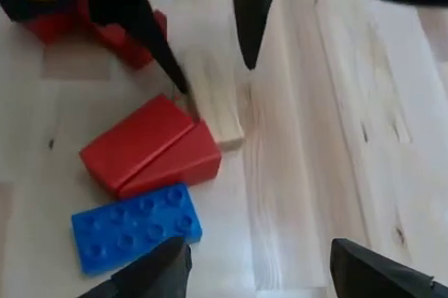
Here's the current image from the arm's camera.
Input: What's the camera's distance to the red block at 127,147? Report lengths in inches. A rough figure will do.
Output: 8
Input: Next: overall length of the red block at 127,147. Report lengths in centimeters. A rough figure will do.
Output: 6
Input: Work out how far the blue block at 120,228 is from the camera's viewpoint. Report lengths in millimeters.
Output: 185
